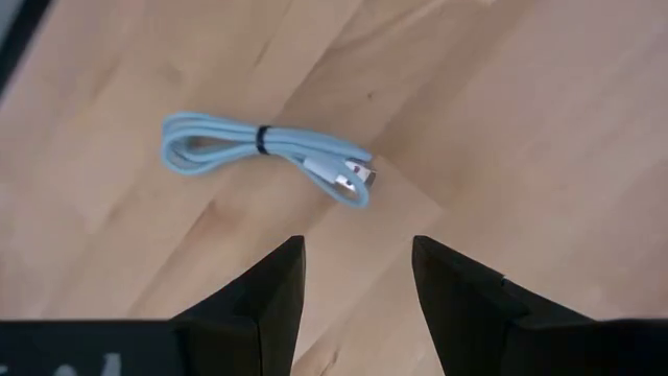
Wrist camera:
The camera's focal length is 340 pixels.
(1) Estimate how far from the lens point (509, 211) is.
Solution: 15.2 cm
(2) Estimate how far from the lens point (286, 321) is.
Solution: 7.7 cm
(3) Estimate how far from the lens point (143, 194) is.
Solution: 19.5 cm
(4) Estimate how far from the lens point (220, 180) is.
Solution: 18.3 cm
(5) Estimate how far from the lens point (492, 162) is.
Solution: 15.2 cm
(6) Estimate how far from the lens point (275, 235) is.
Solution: 17.9 cm
